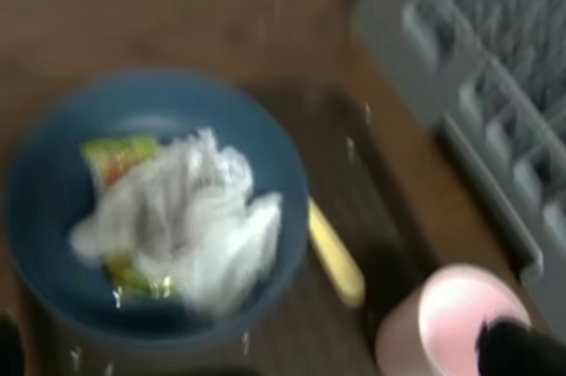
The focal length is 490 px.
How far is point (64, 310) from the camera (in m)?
0.284
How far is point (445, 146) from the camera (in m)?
0.471
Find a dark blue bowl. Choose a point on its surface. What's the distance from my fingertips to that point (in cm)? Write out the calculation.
Where the fingertips would meet: at (244, 343), depth ~ 9.5 cm
Dark blue bowl: at (160, 102), depth ~ 38.2 cm
Forward = object depth - fingertip depth = 38.2 - 9.5 = 28.7 cm
Right of the fingertips ~ -6.8 cm
Down from the fingertips ~ -8.5 cm
Total distance = sqrt(forward**2 + right**2 + down**2) = sqrt(28.7**2 + (-6.8)**2 + (-8.5)**2) = 30.7 cm
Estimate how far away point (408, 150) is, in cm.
46.0
